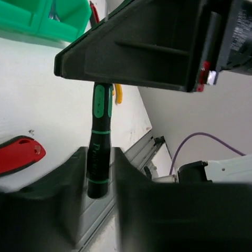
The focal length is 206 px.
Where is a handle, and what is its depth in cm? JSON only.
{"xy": [99, 136], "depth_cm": 12.8}
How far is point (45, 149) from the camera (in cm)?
29.6
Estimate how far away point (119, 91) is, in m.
0.563
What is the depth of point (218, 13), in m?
0.122
